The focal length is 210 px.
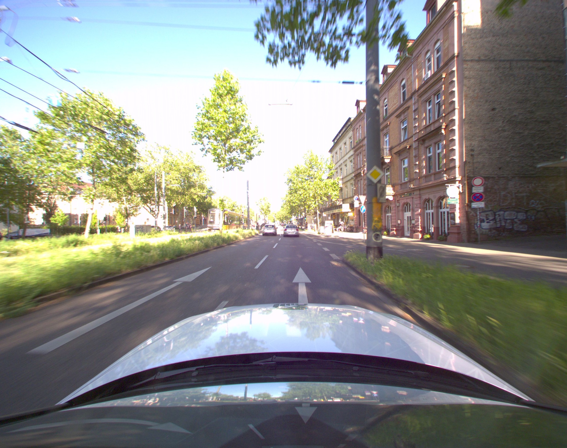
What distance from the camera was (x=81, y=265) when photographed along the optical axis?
5.25 meters

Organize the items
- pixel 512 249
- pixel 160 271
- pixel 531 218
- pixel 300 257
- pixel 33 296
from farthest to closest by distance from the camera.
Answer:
pixel 531 218, pixel 512 249, pixel 300 257, pixel 160 271, pixel 33 296

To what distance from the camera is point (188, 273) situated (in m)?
6.49

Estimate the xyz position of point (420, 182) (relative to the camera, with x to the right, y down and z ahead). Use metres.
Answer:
(11.09, -3.29, 17.71)

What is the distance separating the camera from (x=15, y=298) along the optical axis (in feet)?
12.0

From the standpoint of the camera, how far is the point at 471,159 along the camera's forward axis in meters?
13.7

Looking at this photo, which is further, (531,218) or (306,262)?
(531,218)

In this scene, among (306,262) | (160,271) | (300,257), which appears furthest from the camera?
(300,257)

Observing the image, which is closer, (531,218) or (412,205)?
(531,218)

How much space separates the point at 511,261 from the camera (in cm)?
787

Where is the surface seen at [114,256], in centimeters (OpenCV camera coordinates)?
(-542, 103, 667)

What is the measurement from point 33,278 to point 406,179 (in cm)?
2519

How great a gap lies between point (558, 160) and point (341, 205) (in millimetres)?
24493

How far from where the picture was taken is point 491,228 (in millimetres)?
13785

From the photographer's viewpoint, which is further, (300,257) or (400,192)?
(400,192)

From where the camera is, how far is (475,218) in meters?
13.7

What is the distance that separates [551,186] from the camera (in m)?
13.9

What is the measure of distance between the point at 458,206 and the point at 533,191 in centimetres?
481

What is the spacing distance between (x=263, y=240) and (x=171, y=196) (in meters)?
43.8

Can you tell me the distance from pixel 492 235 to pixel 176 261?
1844 cm

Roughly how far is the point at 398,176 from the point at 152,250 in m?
21.3

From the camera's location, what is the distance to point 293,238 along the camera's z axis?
2238 centimetres

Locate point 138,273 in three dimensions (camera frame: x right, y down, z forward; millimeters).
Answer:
(-4400, 1493, 6265)
